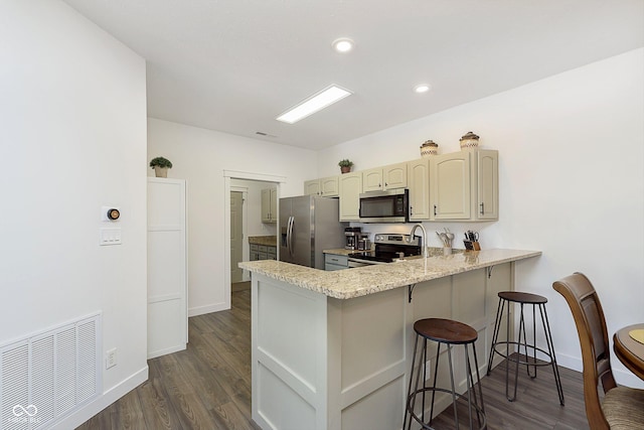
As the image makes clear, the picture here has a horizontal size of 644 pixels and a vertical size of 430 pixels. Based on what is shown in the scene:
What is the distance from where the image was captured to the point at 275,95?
303 cm

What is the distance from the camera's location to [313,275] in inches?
60.1

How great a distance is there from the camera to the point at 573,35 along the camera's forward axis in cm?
208

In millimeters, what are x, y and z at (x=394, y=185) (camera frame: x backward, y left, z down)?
(-3762, -971, -389)

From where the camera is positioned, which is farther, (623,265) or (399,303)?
(623,265)

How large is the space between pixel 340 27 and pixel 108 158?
192 cm

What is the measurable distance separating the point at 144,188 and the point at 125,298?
89 cm

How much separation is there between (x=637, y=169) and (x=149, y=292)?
4365mm

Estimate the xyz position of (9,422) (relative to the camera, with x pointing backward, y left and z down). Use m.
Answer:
(-1.50, 1.66, 1.10)

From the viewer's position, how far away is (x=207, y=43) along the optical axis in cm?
214

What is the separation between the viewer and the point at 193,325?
12.0ft

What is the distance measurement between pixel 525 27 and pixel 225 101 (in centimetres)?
279

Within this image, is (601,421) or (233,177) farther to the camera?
(233,177)

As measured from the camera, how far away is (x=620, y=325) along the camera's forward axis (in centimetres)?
232

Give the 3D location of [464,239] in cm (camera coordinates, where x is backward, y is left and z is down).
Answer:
(-332, -168, 28)

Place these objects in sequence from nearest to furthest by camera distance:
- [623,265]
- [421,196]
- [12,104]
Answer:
[12,104] → [623,265] → [421,196]

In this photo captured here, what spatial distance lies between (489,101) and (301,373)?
3277mm

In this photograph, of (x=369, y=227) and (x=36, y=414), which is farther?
(x=369, y=227)

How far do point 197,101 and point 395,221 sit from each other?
109 inches

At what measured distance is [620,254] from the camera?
2.32m

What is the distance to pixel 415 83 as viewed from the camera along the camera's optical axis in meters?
2.78

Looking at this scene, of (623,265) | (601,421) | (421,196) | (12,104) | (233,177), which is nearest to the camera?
(601,421)

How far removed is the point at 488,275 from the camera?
259 cm
